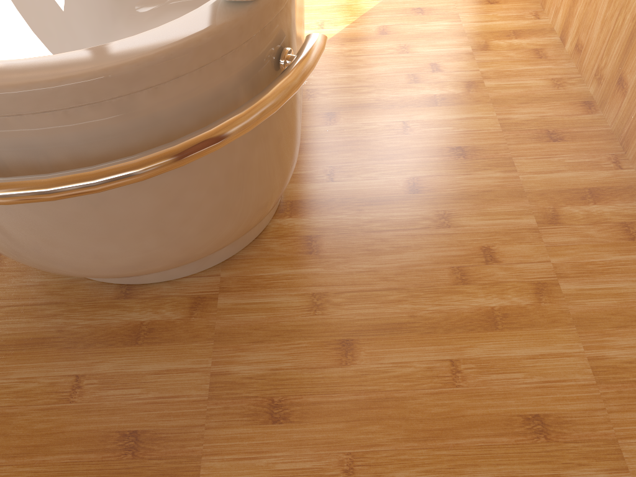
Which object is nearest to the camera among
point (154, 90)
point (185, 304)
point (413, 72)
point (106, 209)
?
point (154, 90)

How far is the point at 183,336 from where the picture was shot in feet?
4.21

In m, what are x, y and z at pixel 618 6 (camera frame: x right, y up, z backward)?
(0.89, 0.69, -1.63)

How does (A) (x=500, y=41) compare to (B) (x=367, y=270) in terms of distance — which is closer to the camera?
(B) (x=367, y=270)

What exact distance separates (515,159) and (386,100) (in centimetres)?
46

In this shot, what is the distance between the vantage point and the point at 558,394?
1166 mm

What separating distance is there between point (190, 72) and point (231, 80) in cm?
9

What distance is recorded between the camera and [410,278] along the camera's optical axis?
1.37 meters

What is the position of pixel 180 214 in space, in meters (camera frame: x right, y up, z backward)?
(-0.26, 0.05, -1.04)

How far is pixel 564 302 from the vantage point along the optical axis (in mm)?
1309

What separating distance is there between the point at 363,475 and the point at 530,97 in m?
1.33

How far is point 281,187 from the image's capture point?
1.26m

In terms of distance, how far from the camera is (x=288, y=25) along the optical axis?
1.00 m

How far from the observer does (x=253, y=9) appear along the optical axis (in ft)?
2.85

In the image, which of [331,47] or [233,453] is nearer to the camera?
[233,453]

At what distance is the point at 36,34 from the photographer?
61.9 inches

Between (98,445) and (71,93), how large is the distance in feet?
2.39

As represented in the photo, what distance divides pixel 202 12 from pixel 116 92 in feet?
0.63

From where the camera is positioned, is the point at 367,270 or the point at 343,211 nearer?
the point at 367,270

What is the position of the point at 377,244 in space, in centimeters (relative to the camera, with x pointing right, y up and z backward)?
(16, -2, -144)

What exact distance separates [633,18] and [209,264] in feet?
4.47

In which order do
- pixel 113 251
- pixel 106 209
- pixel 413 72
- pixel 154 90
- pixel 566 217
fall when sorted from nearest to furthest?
pixel 154 90 < pixel 106 209 < pixel 113 251 < pixel 566 217 < pixel 413 72

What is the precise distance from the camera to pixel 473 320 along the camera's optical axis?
4.22 feet
